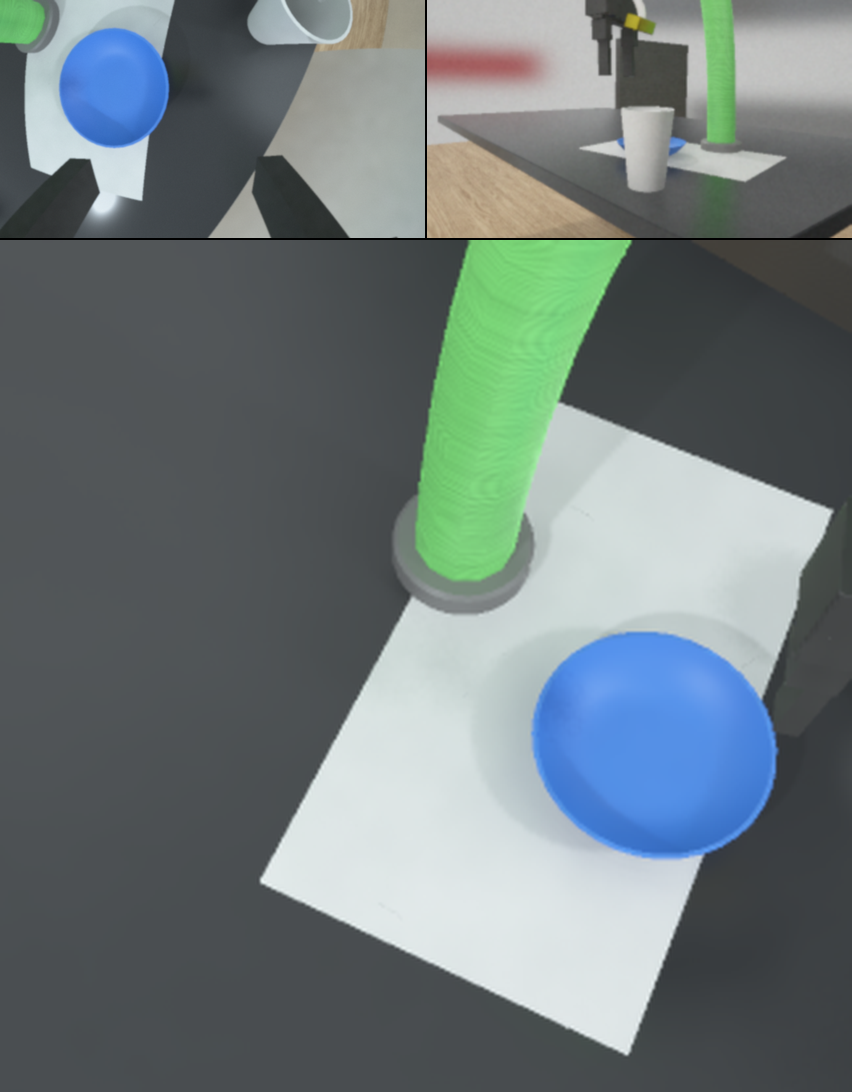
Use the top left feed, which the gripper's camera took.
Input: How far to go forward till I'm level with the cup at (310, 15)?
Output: About 11.0 centimetres along the axis.
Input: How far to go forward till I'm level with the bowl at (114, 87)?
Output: About 15.7 centimetres along the axis.
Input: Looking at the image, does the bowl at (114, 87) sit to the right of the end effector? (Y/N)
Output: N
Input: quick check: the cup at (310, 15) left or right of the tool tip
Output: Right, judging by the image.
